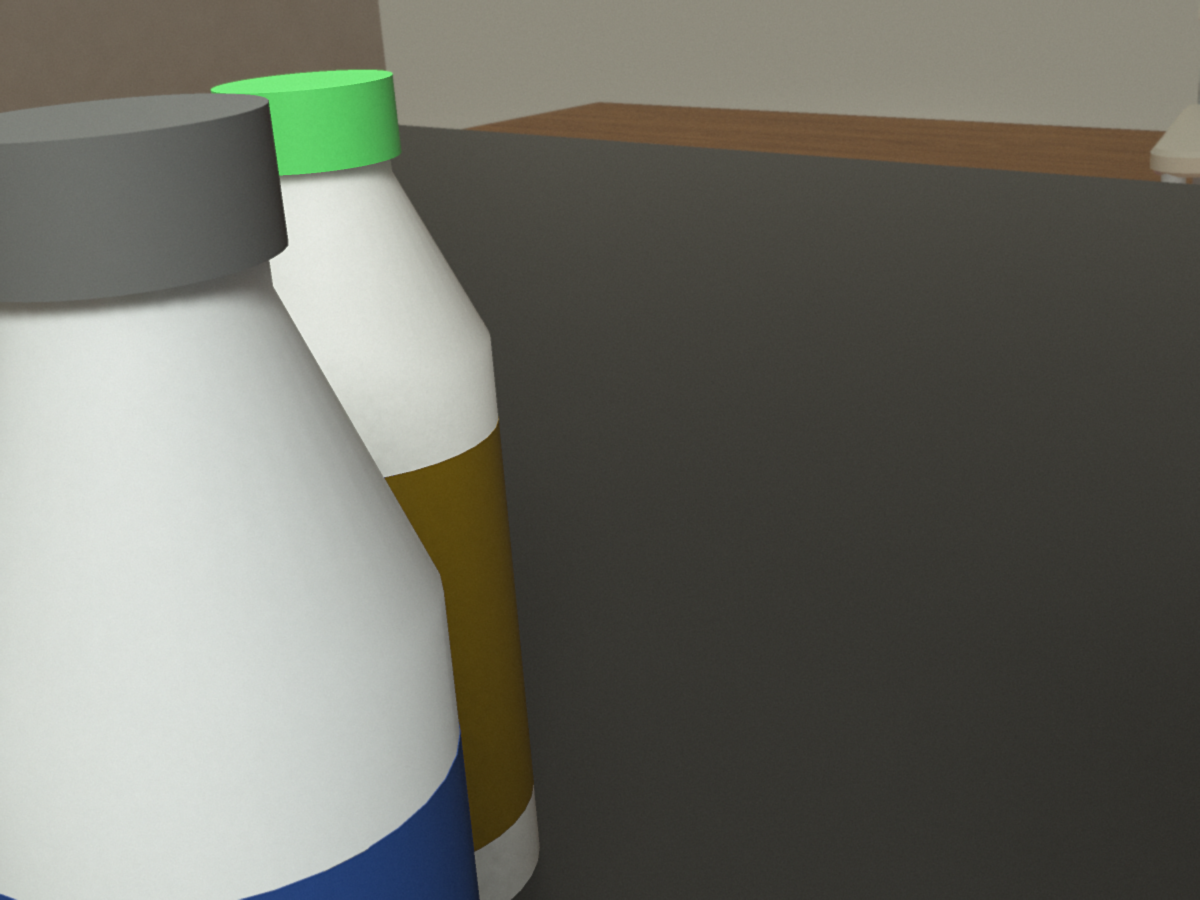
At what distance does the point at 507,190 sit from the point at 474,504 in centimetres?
77.9

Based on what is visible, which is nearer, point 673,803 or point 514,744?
point 514,744

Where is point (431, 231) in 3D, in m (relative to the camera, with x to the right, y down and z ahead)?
(-0.101, -0.131, 0.903)

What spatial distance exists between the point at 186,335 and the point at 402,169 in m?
1.03

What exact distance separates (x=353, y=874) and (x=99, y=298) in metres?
0.06

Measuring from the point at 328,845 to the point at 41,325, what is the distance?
2.06 inches

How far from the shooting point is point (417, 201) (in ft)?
3.29

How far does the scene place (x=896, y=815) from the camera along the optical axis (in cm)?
30.6

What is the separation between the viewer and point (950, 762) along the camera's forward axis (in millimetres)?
323

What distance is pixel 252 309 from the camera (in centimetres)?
13.5

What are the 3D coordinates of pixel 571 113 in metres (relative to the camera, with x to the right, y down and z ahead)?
(-0.114, -1.341, 6.009)

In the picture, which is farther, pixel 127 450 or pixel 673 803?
pixel 673 803

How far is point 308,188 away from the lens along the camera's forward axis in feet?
0.80

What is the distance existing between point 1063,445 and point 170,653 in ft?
1.36

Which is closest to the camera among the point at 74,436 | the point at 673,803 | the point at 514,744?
the point at 74,436

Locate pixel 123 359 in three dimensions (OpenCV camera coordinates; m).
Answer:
(-0.040, -0.008, 0.128)

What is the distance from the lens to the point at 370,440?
246mm

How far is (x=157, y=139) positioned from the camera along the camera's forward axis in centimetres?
12.2

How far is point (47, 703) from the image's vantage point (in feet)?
0.42

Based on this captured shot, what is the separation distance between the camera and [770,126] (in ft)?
17.41

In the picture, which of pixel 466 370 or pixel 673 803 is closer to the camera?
pixel 466 370

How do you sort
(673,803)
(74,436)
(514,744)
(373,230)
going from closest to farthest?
(74,436) < (373,230) < (514,744) < (673,803)
